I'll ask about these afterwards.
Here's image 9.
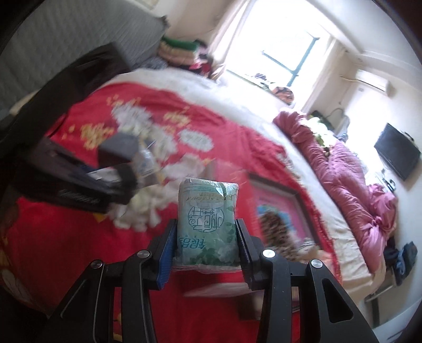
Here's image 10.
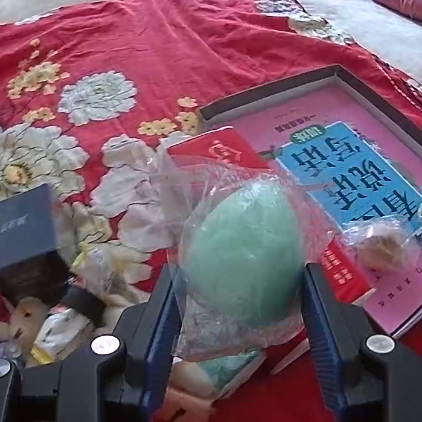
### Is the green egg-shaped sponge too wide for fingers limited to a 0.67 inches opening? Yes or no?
yes

